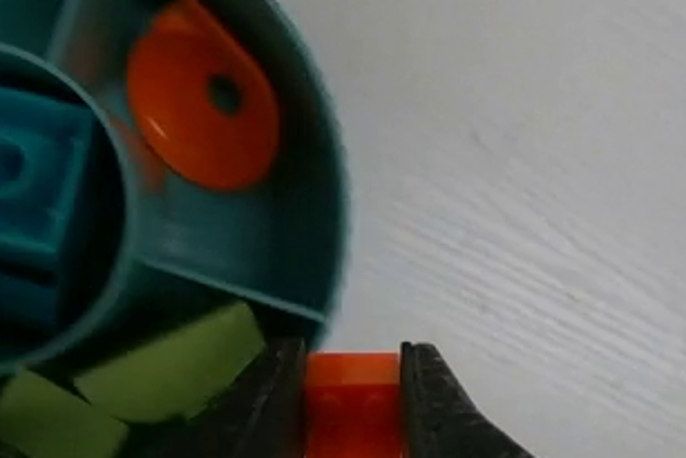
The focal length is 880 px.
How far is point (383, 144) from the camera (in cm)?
28.9
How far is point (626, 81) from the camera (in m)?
0.302
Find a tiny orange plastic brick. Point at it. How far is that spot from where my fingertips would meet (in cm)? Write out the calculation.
Where the fingertips would meet: at (349, 360), depth ≈ 14.9 cm
Tiny orange plastic brick: at (202, 97), depth ≈ 23.2 cm
Forward = object depth − fingertip depth = 23.2 − 14.9 = 8.3 cm
Right of the fingertips ≈ -4.2 cm
Down from the fingertips ≈ -6.1 cm
Total distance = √(forward² + right² + down²) = √(8.3² + (-4.2)² + (-6.1)²) = 11.1 cm
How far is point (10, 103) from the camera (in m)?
0.174
